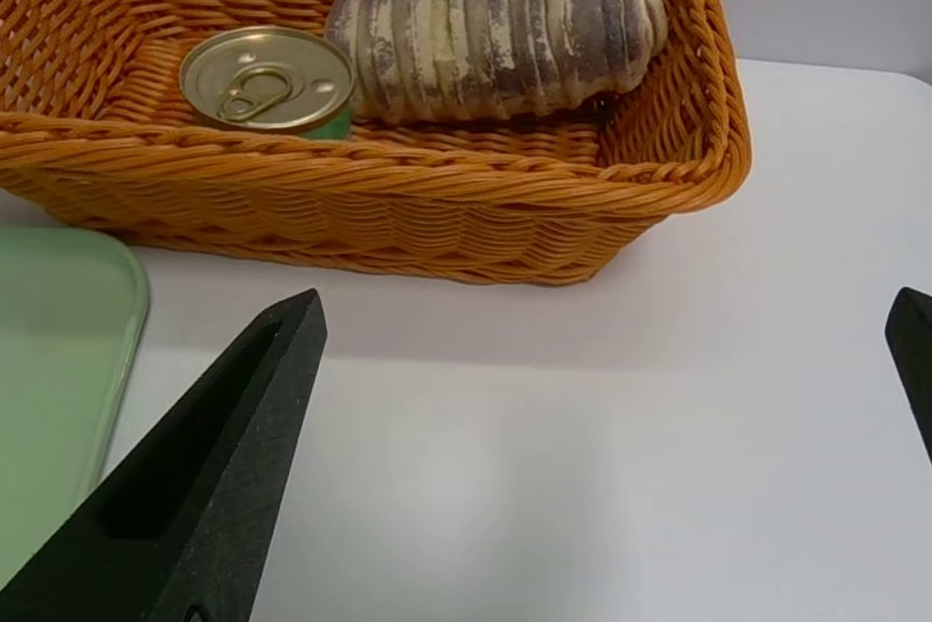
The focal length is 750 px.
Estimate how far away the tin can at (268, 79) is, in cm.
29.5
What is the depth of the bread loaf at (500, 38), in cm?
31.9
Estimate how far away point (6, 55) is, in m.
0.286
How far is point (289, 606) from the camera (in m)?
0.236
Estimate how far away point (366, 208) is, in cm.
26.0
